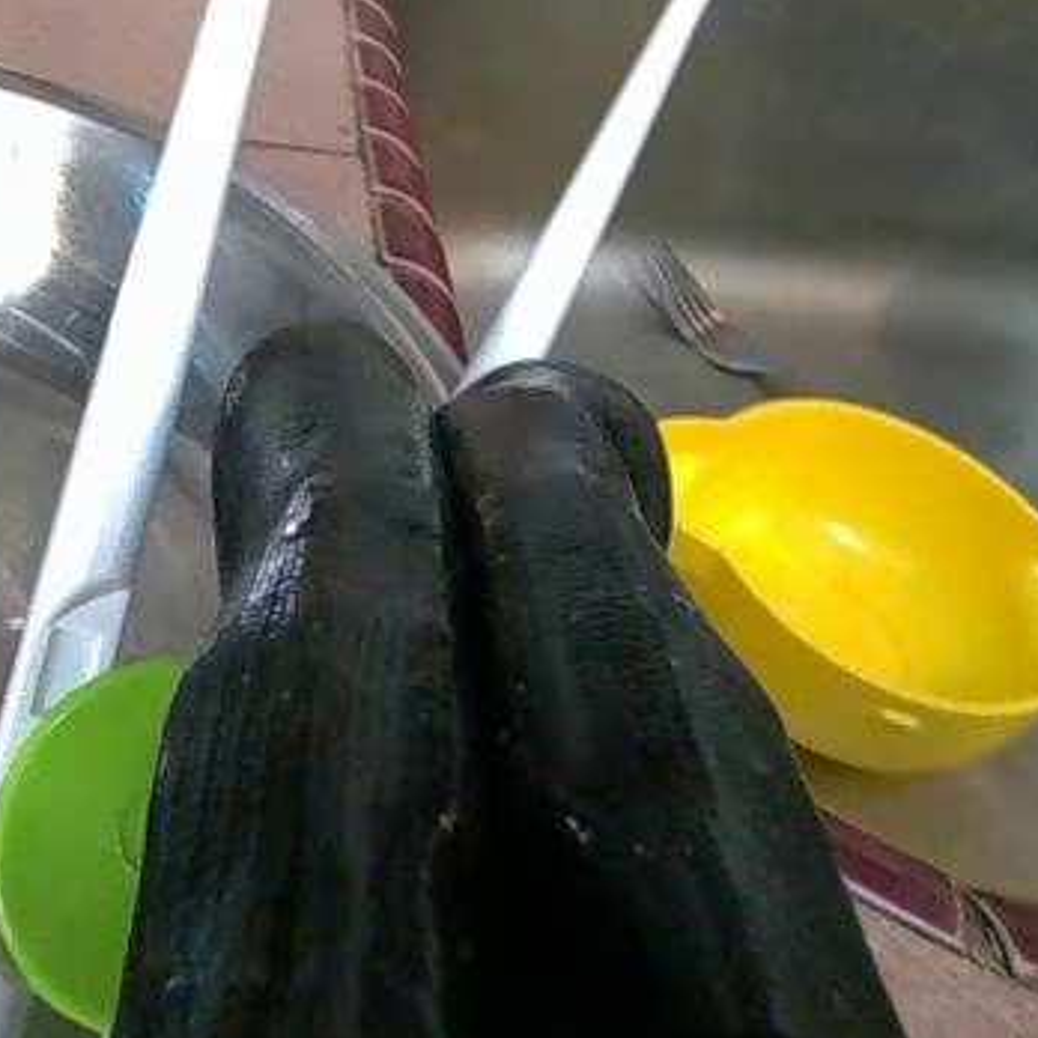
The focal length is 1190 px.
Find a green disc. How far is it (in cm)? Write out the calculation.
Pixel: (73, 866)
Edge pixels: (35, 997), (100, 675)
Apparent size = √((100 − 35)² + (997 − 675)²) = 328 px
Actual size ≈ 2.1 cm
Distance = focal length × actual size / apparent size = 1190 × 2.1 / 328 = 7.6 cm
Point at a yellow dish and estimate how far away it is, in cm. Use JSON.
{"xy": [887, 592], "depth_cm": 33.5}
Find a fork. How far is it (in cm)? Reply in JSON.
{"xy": [693, 305], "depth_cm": 43.8}
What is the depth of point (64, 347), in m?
0.174
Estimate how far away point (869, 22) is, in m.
0.394
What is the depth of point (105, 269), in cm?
17.0
